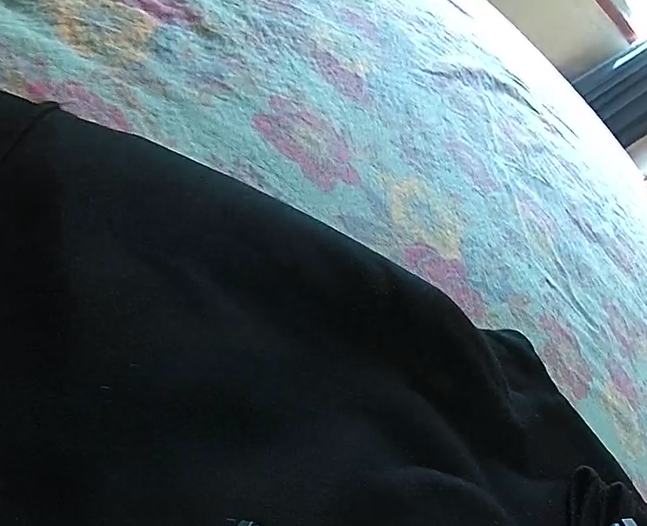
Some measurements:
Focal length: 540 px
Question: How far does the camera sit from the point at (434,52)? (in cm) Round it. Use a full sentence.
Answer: In this image, the depth of the point at (434,52) is roughly 64 centimetres.

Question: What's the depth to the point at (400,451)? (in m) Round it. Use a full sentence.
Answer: The estimated depth of the point at (400,451) from the camera is 0.20 metres.

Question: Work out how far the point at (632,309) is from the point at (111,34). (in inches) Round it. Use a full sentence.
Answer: The vector from the point at (632,309) to the point at (111,34) has a length of 25 inches.

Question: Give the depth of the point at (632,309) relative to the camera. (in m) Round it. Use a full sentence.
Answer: The point at (632,309) lies at roughly 0.60 metres from the camera.

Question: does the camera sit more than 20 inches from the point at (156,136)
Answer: Nope

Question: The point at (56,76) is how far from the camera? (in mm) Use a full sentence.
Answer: The point at (56,76) appears at a camera distance of 226 millimetres.

